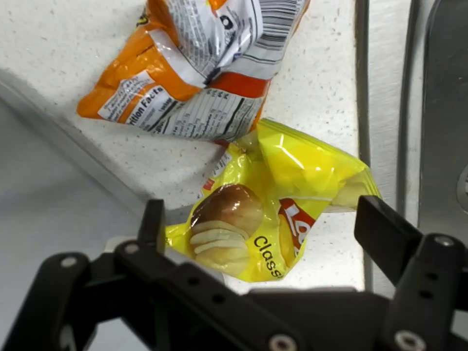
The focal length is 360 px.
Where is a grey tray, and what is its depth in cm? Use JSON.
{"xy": [1, 196], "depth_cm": 28.0}
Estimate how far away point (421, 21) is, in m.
0.23
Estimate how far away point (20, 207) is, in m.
0.28
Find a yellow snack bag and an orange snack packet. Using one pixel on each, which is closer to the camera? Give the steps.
Yellow snack bag: at (232, 224), depth ≈ 23.9 cm
Orange snack packet: at (183, 84), depth ≈ 19.1 cm
Compare the depths: 19.1 < 23.9
Closer to the camera: orange snack packet
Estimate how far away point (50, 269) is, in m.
0.10
